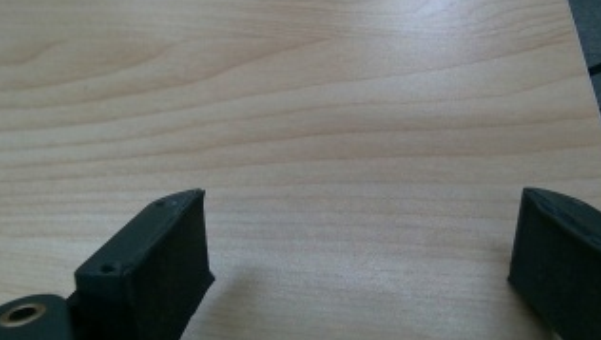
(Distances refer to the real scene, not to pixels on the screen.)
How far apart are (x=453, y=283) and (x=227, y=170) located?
74mm

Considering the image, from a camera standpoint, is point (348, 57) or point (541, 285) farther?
point (348, 57)

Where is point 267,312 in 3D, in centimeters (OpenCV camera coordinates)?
(-0.8, 3.6, 10.5)

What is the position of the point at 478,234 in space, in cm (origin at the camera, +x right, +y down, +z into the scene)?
(4.8, 1.7, 10.7)

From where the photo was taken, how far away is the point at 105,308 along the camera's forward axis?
0.06 m

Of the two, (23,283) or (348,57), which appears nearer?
(23,283)

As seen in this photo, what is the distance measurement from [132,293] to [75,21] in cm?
16.3

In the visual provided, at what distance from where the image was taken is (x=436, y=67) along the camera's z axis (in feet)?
0.47

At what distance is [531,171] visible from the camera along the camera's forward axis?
11.5 cm

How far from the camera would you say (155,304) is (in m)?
0.07

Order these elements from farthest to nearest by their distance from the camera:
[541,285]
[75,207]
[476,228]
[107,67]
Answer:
[107,67], [75,207], [476,228], [541,285]

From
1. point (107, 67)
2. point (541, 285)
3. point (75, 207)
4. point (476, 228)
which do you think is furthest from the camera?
point (107, 67)

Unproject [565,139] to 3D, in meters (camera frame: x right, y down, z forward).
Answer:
(0.079, -0.009, 0.119)

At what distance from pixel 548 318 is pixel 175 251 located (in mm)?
71

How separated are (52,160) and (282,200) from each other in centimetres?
8.1

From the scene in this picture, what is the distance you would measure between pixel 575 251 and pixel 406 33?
4.26 inches

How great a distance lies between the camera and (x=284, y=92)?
0.15m

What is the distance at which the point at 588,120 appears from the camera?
0.396 feet

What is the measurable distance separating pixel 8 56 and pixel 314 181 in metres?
0.14

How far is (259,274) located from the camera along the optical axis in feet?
0.36

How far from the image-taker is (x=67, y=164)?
14.2cm

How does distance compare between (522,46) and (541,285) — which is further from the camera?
(522,46)

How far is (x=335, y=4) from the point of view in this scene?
16.7 centimetres
